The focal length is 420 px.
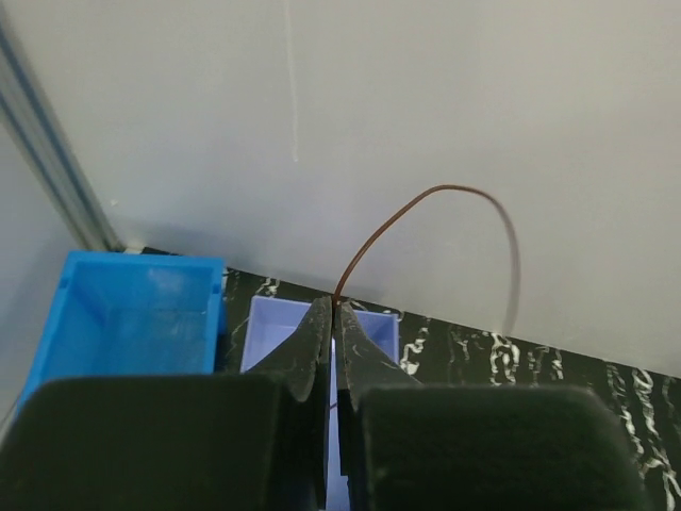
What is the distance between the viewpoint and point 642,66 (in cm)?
25.0

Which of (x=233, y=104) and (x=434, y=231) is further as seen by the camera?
(x=434, y=231)

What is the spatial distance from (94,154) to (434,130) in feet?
1.085

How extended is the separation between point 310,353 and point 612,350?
62.2 centimetres

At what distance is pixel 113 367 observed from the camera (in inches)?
18.14

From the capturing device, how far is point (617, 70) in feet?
0.837

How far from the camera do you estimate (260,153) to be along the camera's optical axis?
0.368 m

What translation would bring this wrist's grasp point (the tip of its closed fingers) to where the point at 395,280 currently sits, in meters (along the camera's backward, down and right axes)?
(-0.365, 0.007, 0.068)

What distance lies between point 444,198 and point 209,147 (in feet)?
0.713

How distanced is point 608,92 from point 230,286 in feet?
1.467

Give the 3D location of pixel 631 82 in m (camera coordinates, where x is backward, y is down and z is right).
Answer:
(-0.259, -0.112, 0.183)

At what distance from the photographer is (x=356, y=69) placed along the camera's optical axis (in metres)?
0.284

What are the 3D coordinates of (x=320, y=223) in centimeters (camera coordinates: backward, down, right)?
(-44.0, -3.8, -2.2)

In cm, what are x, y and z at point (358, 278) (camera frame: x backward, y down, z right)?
(-52.5, 2.4, 2.0)

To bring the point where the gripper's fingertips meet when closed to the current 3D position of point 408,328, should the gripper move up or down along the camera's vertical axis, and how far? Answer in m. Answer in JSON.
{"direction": "down", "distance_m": 0.074}

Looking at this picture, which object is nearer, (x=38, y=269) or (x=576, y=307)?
(x=38, y=269)

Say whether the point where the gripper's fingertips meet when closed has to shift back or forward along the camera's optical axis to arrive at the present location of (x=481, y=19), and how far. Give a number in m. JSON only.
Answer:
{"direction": "forward", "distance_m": 0.094}

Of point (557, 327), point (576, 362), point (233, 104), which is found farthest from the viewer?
point (576, 362)

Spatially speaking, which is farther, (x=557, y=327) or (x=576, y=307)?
(x=557, y=327)

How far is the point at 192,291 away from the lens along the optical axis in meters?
0.469

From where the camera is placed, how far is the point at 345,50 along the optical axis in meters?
0.273

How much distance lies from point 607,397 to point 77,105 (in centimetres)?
70.9

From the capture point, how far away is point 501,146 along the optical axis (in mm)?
317

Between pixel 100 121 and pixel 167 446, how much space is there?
1.364 ft

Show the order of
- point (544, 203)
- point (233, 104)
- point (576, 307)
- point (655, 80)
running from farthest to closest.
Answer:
point (576, 307) → point (544, 203) → point (233, 104) → point (655, 80)

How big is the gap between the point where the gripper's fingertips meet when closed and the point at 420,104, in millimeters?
207

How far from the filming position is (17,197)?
1.278 ft
